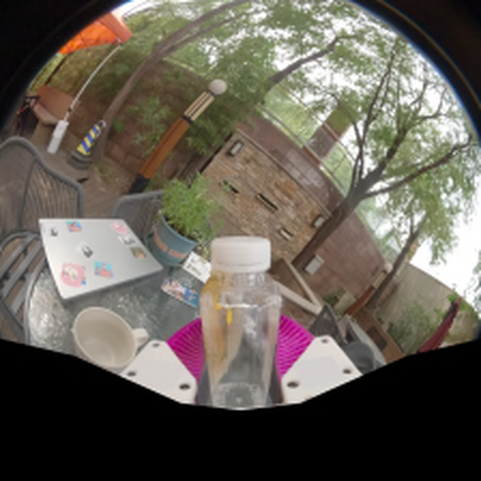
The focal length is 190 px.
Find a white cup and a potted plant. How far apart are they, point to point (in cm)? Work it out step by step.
White cup: at (101, 338), depth ≈ 18.7 cm
Potted plant: at (187, 220), depth ≈ 51.6 cm
Offset in the image plane ≈ 21.0 cm
Depth offset = 51.6 - 18.7 = 32.9 cm
Straight-line distance = sqrt(offset in the image plane^2 + depth offset^2) = sqrt(21.0^2 + 32.9^2) = 39.0 cm
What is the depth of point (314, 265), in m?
4.048
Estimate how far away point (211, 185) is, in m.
3.164
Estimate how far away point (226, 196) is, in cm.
327.4
